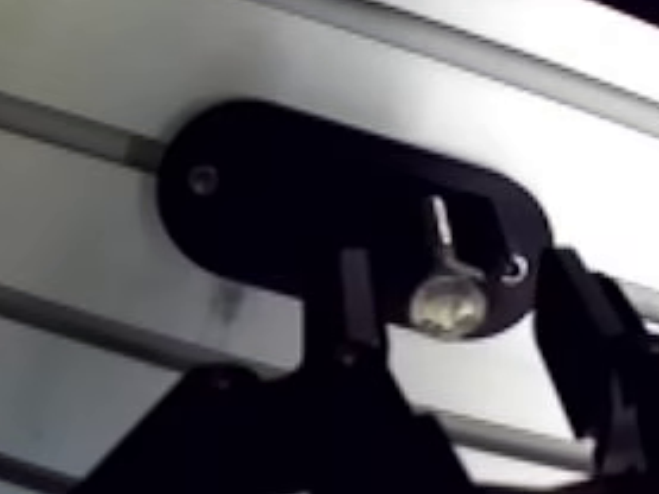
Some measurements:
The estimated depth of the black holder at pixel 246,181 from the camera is 0.22 m.
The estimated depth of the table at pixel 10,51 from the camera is 0.22 m.
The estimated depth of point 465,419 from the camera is 0.26 m.
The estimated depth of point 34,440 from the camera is 0.25 m.
